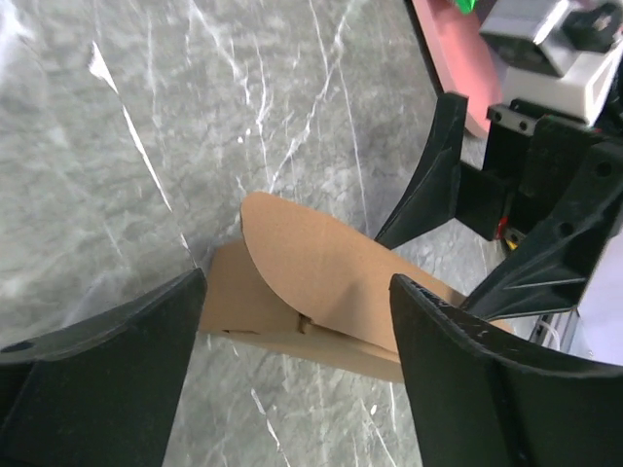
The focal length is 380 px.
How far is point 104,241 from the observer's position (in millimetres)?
192

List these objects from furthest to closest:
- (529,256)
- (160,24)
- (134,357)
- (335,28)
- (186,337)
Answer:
(335,28) → (160,24) → (529,256) → (186,337) → (134,357)

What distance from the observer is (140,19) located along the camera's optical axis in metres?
0.23

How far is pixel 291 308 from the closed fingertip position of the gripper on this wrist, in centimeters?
1.5

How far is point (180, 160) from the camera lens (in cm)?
22.9

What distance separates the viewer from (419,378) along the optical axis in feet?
0.37

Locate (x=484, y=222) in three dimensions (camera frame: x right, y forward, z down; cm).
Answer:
(12.9, 28.1, -1.0)

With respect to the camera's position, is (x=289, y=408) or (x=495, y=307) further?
(x=289, y=408)

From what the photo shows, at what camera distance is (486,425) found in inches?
2.75

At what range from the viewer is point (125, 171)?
20.6 cm

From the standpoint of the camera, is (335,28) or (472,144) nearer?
(335,28)

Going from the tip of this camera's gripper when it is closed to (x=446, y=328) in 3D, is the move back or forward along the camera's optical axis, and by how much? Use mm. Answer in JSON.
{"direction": "back", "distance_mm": 58}

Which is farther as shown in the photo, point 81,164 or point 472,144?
point 472,144

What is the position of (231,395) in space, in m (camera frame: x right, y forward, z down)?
(-0.046, 0.220, 0.093)

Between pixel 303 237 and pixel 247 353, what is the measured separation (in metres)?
0.11

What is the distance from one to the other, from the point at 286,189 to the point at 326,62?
0.470 ft

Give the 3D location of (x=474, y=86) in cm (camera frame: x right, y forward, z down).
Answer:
(22.2, 51.1, -20.3)

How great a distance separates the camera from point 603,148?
0.18m

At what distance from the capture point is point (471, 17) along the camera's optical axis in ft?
1.84

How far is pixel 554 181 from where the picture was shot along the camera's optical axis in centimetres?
21.9

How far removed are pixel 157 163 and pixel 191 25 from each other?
10.6 cm

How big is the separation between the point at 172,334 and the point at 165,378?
13 millimetres

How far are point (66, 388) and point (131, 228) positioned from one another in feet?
0.48

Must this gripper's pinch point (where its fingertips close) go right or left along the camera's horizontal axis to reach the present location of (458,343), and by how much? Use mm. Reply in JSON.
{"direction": "right", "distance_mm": 38}

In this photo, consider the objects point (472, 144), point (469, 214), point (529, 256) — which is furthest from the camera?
point (472, 144)

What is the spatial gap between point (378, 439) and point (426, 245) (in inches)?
7.64

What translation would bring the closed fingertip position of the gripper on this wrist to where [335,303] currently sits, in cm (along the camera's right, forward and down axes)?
(1.6, 1.0, 1.0)
